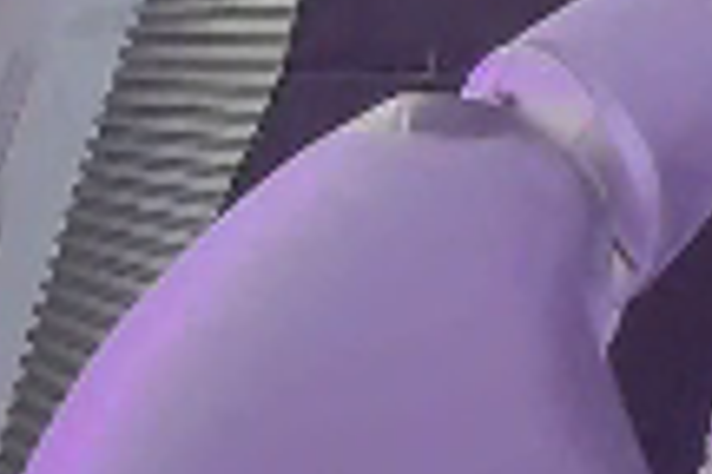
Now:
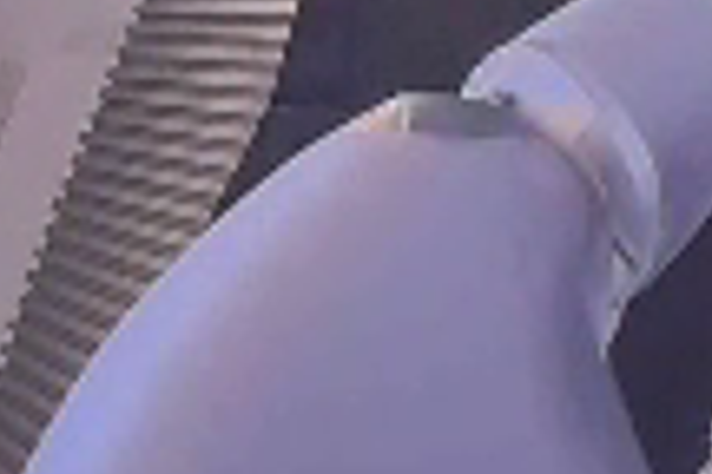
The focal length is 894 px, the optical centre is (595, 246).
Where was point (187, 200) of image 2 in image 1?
[205, 174]
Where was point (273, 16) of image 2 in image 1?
out of view
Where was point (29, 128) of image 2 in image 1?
[44, 115]
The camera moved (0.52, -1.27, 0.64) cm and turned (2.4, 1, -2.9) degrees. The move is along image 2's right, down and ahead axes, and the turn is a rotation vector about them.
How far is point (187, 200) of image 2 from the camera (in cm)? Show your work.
Same point in image 1: (205, 174)
Lens distortion: too large to triangulate
Depth: about 135.4 cm
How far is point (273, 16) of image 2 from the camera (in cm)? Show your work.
Same point in image 1: out of view, so can't triangulate
Depth: about 137.4 cm
